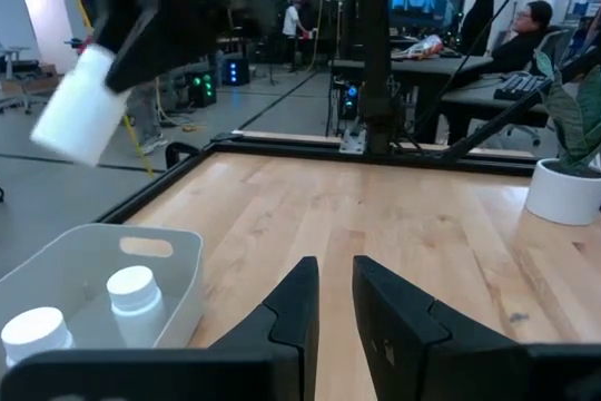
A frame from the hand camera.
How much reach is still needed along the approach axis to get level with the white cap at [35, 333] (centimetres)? Something like 10.2cm.
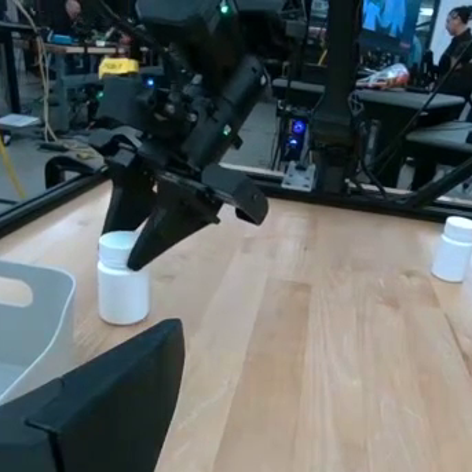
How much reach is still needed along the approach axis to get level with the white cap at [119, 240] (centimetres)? Something like 24.1cm.
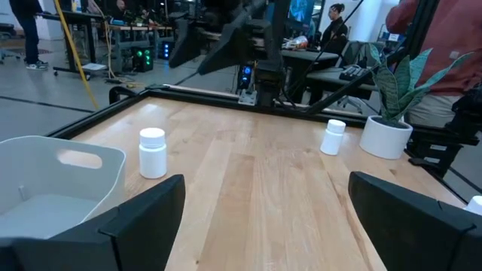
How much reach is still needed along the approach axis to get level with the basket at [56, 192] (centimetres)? Something like 18.0cm.
